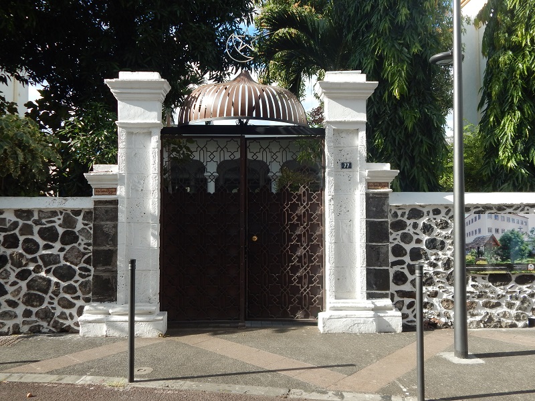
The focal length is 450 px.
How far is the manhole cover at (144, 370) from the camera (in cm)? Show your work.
Edges: (134, 370), (152, 370)
Real size: about 18.2 cm
Size in pixels = 152 - 134 = 18 px
Distance from the camera = focal length * real size / size in pixels = 450 * 18.2 / 18 = 455.0 cm
